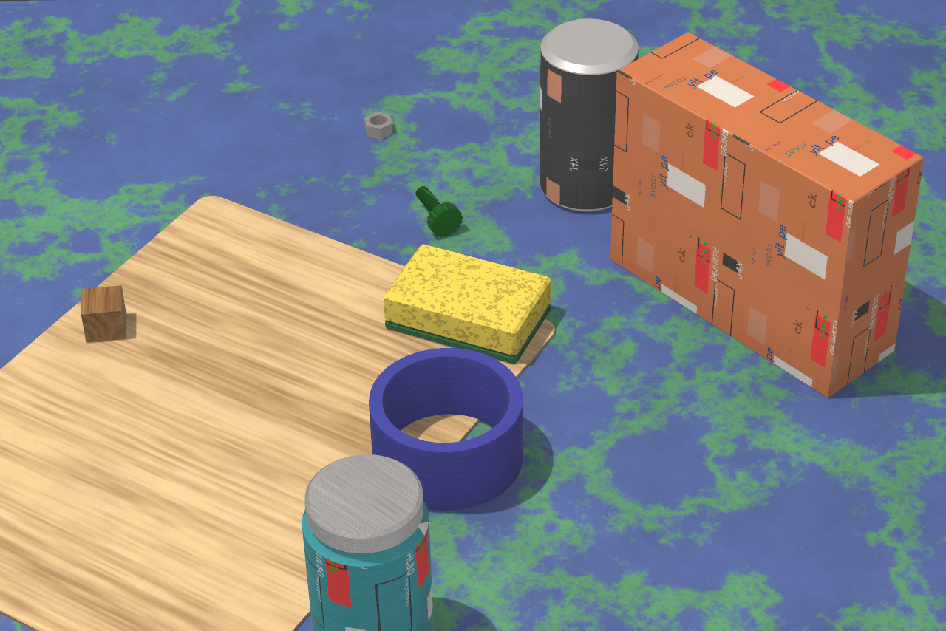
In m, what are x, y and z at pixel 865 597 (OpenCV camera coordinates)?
(0.222, 0.160, 1.160)

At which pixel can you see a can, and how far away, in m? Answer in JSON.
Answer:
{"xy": [581, 111], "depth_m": 1.380}

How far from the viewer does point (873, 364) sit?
4.293 feet

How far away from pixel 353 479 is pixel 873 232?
0.361 m

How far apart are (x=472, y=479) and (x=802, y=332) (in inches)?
9.25

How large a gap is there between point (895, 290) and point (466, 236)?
1.000 feet

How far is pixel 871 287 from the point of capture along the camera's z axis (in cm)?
125.5

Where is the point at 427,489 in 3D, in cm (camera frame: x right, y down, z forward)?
(-2.7, 10.2, 120.5)

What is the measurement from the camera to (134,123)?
153.1cm

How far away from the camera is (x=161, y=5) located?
1658 millimetres

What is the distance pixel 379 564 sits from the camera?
3.470 ft

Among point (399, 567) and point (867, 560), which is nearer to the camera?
point (399, 567)

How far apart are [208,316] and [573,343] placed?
242 millimetres

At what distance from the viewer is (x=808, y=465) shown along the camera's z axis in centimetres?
124.2

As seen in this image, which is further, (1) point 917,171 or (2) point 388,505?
(1) point 917,171

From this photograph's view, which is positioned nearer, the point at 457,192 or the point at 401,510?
the point at 401,510

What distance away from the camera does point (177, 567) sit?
46.56 inches

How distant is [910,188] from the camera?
4.027 ft
